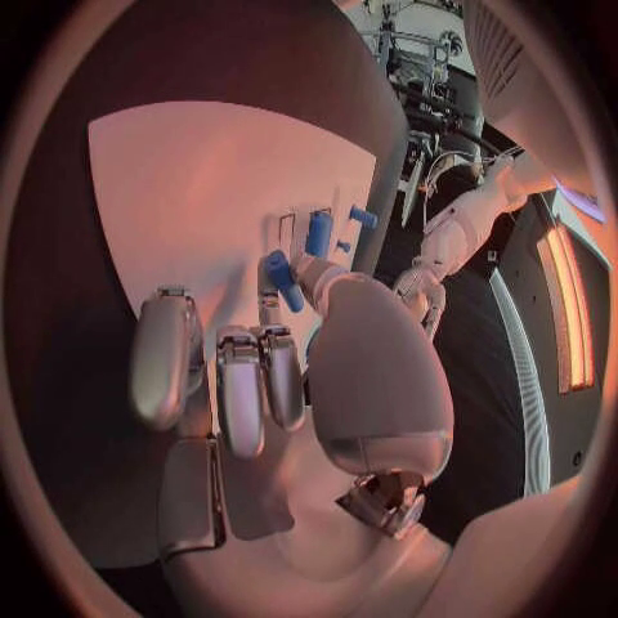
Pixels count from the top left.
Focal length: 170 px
(1) Not the pixel distance, the real one: how far is point (236, 298) from point (358, 170) in m? Digits only.
Solution: 0.244
(2) Tell me how far into the scene point (236, 298) sits, measured from the camera. Measure in m. Digits only.
Solution: 0.147
(3) the depth at point (170, 173) in m? Digits only.
Solution: 0.066
(4) Tell me whether point (358, 170) is closer to the camera than point (265, 153). Yes or no?
Solution: No.
